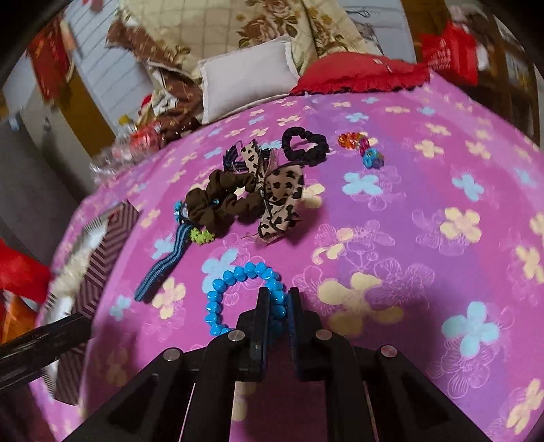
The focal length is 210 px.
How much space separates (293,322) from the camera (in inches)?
3.50

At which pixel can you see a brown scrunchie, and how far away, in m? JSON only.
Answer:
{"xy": [218, 201], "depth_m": 0.176}

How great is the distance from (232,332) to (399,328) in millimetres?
90

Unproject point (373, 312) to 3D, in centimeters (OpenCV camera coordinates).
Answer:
(5.8, 4.1, 10.7)

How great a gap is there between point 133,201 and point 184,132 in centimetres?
50.9

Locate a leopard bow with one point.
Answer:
(281,197)

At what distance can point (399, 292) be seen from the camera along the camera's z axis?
4.23 inches

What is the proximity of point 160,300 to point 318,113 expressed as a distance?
37.3 cm

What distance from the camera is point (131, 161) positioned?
2.411 feet

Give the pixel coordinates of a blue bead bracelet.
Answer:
(218, 292)

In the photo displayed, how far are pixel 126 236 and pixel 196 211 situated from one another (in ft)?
0.628

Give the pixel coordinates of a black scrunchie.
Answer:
(304, 145)

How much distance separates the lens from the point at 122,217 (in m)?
0.264

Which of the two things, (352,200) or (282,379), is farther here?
(352,200)

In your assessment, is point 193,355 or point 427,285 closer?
point 193,355

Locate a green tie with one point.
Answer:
(201, 236)

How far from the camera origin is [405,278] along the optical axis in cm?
11.1

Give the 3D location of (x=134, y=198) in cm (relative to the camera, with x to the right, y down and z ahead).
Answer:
(-30.5, -9.5, 38.0)

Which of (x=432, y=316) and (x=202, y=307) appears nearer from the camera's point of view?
(x=432, y=316)

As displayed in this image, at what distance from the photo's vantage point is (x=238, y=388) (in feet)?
0.337

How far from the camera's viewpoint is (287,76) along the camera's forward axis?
0.592 metres

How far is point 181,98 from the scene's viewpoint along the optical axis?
677 millimetres
